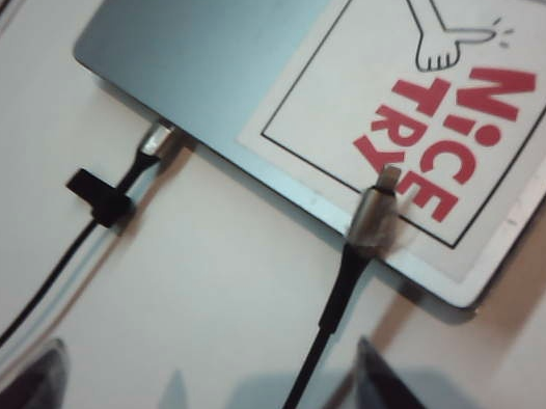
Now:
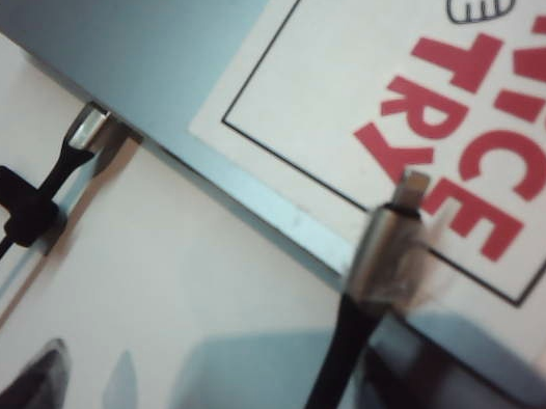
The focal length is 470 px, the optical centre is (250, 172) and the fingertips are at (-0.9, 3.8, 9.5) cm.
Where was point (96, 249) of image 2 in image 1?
[160, 230]
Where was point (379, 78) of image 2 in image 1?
[370, 106]
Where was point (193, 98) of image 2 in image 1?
[240, 117]
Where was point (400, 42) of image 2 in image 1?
[384, 82]
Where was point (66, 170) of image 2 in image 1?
[137, 172]
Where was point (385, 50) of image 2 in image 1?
[374, 87]
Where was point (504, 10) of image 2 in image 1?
[452, 63]
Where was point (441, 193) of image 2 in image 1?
[408, 180]
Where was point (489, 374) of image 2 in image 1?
[435, 290]
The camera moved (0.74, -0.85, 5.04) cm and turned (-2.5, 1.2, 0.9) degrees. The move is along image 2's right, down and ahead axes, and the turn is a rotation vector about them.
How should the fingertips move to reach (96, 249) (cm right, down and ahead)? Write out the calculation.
Match in image 1: (160, 230)
Lens distortion: small
Corrected for the turn = (160, 230) rotated by (2.5, -1.2, -0.9) degrees = (151, 211)
Parallax in x = 151 − 96 = 55 px
Pixels from centre = 151 − 250 = -99 px
Depth = (focal length × move right − pixels from centre × move ahead) / parallax = (470 × 0.74 − (-99) × 5.04) / 55 = (347.8 − (-498.96)) / 55 = 846.76 / 55 = 15.4 cm
Right of the camera = (x − centre x) × depth / focal length = (96 − 250) × 15.4 / 470 = -5.0 cm
Down from the camera = (y − centre y) × depth / focal length = (249 − 172) × 15.4 / 470 = 2.5 cm
From the fingertips = (right, down, depth) − fingertips = (-5.0, 2.5, 15.4) − (-0.9, 3.8, 9.5) = (-4.1, -1.3, 5.9) cm
Would the fingertips close on that exact spot? no
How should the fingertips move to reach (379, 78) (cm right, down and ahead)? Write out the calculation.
Match in image 1: (370, 106)
Lens distortion: small
Corrected for the turn = (370, 106) rotated by (2.5, -1.2, -0.9) degrees = (359, 84)
Parallax in x = 359 − 379 = -20 px
Pixels from centre = 359 − 250 = 109 px
Depth = (focal length × move right − pixels from centre × move ahead) / parallax = (470 × 0.74 − 109 × 5.04) / (-20) = (347.8 − 549.36) / (-20) = -201.56 / (-20) = 10.1 cm
Right of the camera = (x − centre x) × depth / focal length = (379 − 250) × 10.1 / 470 = 2.8 cm
Down from the camera = (y − centre y) × depth / focal length = (78 − 172) × 10.1 / 470 = -2.0 cm
From the fingertips = (right, down, depth) − fingertips = (2.8, -2.0, 10.1) − (-0.9, 3.8, 9.5) = (3.7, -5.8, 0.6) cm
Would the fingertips close on that exact spot? no
